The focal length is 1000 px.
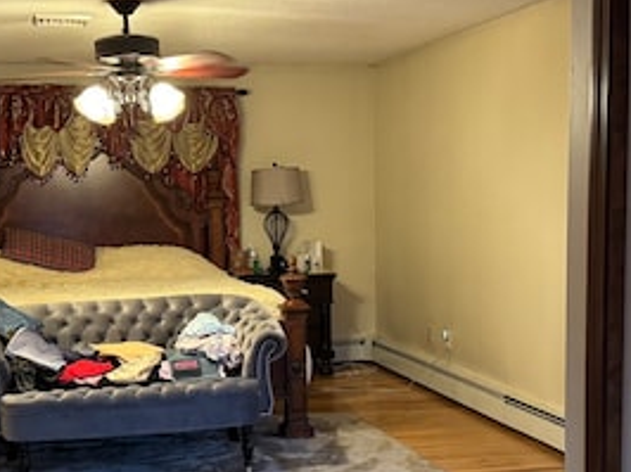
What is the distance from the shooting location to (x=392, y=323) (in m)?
7.25

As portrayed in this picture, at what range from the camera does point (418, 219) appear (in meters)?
6.76

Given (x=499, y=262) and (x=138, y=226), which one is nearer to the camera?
(x=499, y=262)

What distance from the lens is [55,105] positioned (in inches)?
264

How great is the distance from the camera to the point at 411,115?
6.79 metres

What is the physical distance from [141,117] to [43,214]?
93cm

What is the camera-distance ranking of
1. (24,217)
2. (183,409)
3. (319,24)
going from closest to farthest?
1. (183,409)
2. (319,24)
3. (24,217)

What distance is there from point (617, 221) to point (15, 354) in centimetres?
327

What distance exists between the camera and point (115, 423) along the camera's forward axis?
14.4 feet

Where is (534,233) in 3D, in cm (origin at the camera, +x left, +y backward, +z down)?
(-112, -528, 0)

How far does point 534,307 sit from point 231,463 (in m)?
1.78

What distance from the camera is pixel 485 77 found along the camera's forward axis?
574 centimetres

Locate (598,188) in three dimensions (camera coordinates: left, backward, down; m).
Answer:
(-0.60, -2.23, -0.10)

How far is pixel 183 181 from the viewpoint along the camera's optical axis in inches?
276

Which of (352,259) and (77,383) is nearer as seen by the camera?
(77,383)

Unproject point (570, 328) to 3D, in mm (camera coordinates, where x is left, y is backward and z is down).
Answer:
(-582, -2349, 216)

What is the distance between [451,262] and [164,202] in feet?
6.70

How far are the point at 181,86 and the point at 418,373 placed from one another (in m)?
2.58

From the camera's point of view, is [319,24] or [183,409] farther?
[319,24]

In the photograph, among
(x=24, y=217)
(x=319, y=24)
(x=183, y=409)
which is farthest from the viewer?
(x=24, y=217)

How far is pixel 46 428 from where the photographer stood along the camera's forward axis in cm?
430

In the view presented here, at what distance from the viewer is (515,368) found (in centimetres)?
550

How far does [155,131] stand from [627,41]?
5.07 metres
